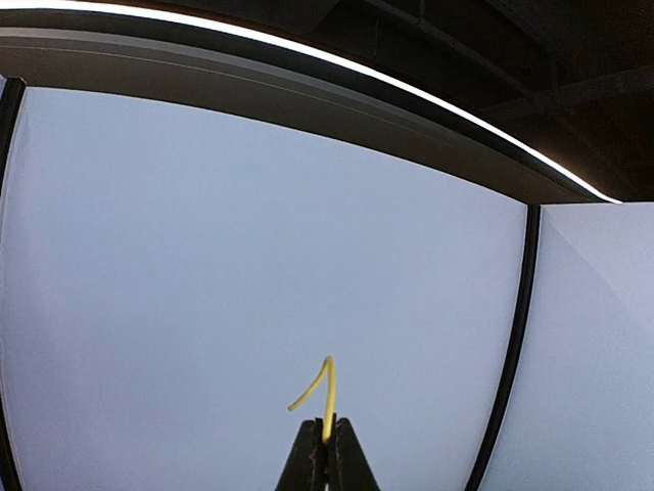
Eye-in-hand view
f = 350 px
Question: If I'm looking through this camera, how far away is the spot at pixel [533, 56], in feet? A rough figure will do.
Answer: 6 ft

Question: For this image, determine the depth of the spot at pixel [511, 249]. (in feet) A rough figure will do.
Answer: 3 ft

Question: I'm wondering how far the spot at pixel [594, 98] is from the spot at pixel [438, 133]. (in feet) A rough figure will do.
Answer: 4 ft

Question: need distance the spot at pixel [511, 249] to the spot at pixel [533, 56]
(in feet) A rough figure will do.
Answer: 7 ft

